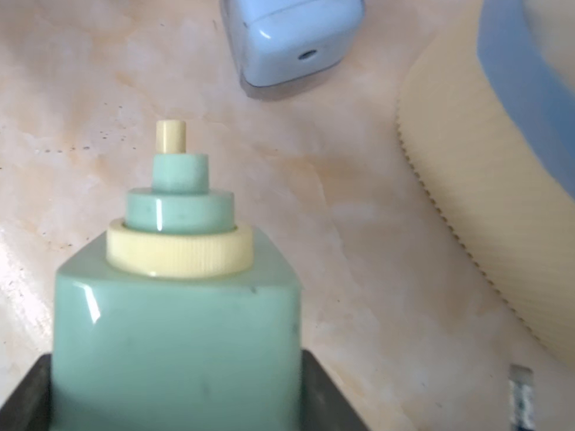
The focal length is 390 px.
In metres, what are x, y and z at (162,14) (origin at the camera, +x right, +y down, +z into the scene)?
(-0.081, -0.125, 0.240)

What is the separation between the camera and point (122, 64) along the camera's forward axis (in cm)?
23.4

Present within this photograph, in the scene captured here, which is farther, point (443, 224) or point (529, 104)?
point (443, 224)

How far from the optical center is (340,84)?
0.839ft

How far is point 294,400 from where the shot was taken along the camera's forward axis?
0.082 m

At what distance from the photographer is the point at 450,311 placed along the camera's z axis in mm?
259

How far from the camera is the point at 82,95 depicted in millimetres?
228

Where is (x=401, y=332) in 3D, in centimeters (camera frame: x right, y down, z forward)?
(5.6, 5.8, 25.4)

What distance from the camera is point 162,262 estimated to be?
7.2cm

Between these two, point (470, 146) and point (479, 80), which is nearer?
point (479, 80)

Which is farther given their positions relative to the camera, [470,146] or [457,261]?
[457,261]

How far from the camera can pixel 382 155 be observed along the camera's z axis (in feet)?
0.845

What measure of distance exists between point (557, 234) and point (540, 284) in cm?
4.0

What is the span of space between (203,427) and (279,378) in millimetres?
16

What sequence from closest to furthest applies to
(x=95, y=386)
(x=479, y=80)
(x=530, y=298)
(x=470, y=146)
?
(x=95, y=386)
(x=479, y=80)
(x=470, y=146)
(x=530, y=298)

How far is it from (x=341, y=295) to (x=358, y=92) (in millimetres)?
113

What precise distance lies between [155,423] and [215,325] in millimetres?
20

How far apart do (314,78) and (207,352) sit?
8.29 inches

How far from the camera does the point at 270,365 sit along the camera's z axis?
7.6cm

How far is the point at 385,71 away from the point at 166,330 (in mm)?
230

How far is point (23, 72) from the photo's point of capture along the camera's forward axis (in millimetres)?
222

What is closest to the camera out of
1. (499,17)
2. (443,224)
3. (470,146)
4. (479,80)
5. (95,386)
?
(95,386)

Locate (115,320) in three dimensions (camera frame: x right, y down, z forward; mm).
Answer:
(-31, 18, 69)
